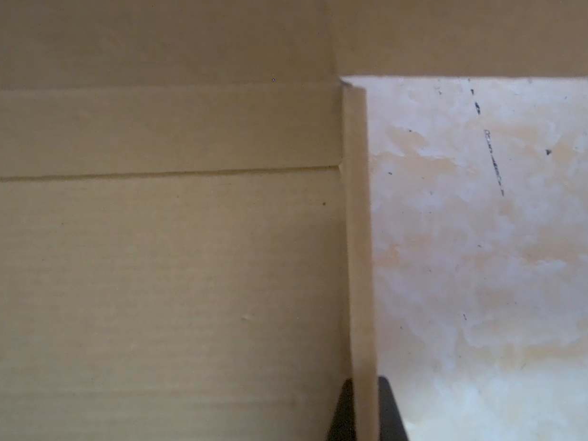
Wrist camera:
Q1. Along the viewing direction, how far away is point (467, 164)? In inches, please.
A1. 7.2 in.

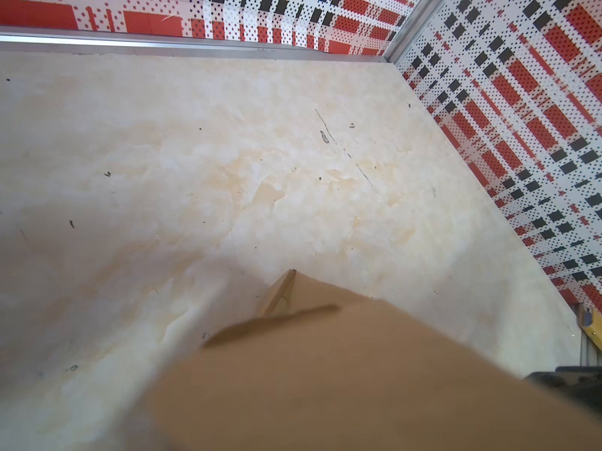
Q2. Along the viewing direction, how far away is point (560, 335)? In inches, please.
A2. 17.8 in.

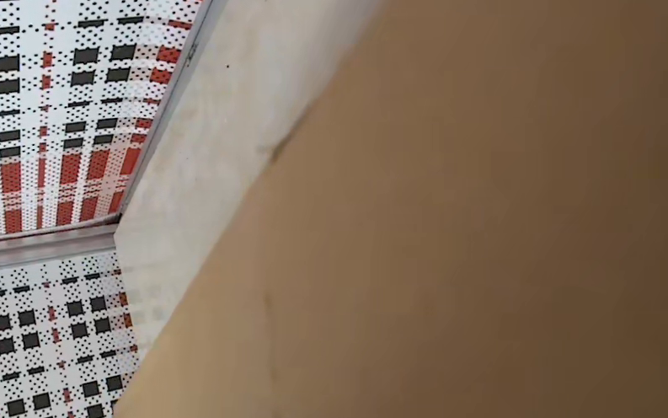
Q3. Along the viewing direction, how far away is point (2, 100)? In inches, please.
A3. 18.2 in.

